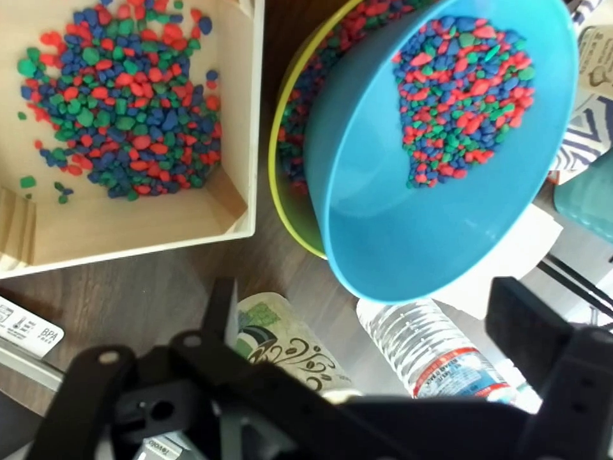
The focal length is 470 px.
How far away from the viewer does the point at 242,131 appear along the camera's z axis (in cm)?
24.3

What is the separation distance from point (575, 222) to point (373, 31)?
0.385 m

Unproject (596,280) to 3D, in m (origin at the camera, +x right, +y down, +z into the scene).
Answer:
(0.373, 0.066, 0.629)

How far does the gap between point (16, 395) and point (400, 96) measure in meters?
0.342

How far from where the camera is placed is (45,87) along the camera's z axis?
0.227 metres

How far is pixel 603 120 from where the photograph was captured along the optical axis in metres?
0.388

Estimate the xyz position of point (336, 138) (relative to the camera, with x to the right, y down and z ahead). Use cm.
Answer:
(1.4, -4.2, 21.7)

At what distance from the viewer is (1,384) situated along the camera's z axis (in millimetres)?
319

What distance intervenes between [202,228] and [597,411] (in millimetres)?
209

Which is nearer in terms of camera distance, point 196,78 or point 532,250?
point 196,78

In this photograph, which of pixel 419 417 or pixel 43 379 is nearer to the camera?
pixel 419 417

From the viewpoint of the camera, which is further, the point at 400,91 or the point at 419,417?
the point at 400,91

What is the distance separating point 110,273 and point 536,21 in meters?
0.290

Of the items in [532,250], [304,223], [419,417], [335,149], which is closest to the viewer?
[419,417]

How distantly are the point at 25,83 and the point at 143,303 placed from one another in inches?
6.69

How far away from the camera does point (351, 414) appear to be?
0.276 feet

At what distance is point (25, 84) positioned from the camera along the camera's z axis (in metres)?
0.224

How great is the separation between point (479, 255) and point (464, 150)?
0.237ft

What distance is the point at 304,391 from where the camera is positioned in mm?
89

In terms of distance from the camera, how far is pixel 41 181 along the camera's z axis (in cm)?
25.3

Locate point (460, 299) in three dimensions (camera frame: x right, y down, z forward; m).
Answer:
(0.160, 0.073, 0.501)

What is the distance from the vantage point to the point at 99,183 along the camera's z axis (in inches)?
10.50

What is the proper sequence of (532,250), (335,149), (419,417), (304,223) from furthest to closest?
(532,250)
(304,223)
(335,149)
(419,417)
